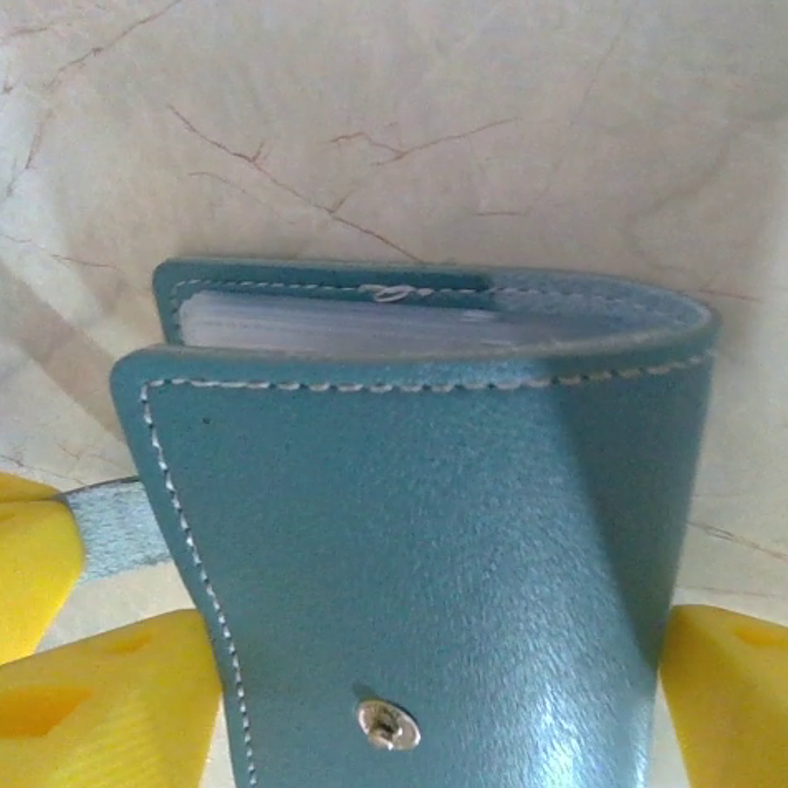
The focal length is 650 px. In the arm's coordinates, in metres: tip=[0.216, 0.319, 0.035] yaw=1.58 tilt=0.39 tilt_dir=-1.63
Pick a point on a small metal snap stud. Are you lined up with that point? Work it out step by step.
Small metal snap stud: at (389, 722)
Where the gripper would land: (439, 641)
Offset right in the picture ≈ -0.002 m
Offset up in the picture ≈ -0.005 m
Picture right, in the arm's axes = (cos(yaw), sin(yaw)) = (cos(1.58), sin(1.58)) = (-0.009, 1.000)
Picture up, in the arm's axes = (-sin(yaw), cos(yaw)) = (-1.000, -0.009)
Move = offset right × picture right + offset up × picture up = -0.002 × (-0.009, 1.000) + (-0.005) × (-1.000, -0.009) = (0.005, -0.002) m
Target = tip + move = (0.216, 0.319) + (0.005, -0.002) = (0.221, 0.317) m
Distance to move = √(0.005² + (-0.002)²) = 0.005 m
Lined up (within 0.02 m)? 0.005 < 0.02, so yes
